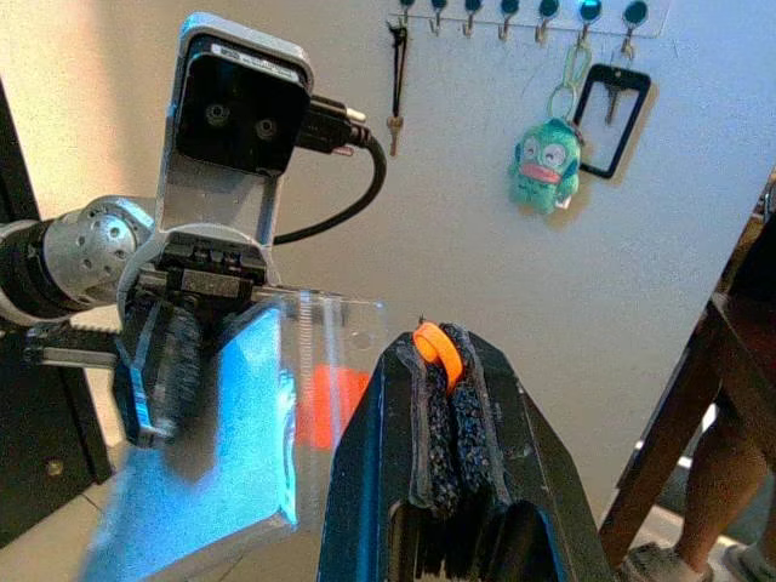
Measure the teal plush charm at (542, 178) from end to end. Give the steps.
Real size ≈ 9.6 cm
Endpoints: (540, 212), (548, 120)
Apparent size = √((548 − 540)² + (212 − 120)²) = 92 px
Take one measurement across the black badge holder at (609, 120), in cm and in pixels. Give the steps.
Real size ≈ 5.7 cm
Endpoints: (576, 110), (632, 128)
Apparent size = √((632 − 576)² + (128 − 110)²) = 59 px
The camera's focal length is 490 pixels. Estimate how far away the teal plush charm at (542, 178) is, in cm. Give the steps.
Distance = focal length × real size ÷ apparent size = 490 × 9.6 ÷ 92 = 51.1 cm
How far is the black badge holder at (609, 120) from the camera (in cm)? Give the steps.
Distance = focal length × real size ÷ apparent size = 490 × 5.7 ÷ 59 = 47.3 cm
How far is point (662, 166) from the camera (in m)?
0.48
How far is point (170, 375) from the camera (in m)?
0.14
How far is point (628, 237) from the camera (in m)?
0.52
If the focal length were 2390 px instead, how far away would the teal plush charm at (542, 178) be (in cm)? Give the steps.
Distance = focal length × real size ÷ apparent size = 2390 × 9.6 ÷ 92 = 249.4 cm
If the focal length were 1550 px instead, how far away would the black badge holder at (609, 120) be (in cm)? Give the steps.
Distance = focal length × real size ÷ apparent size = 1550 × 5.7 ÷ 59 = 149.7 cm
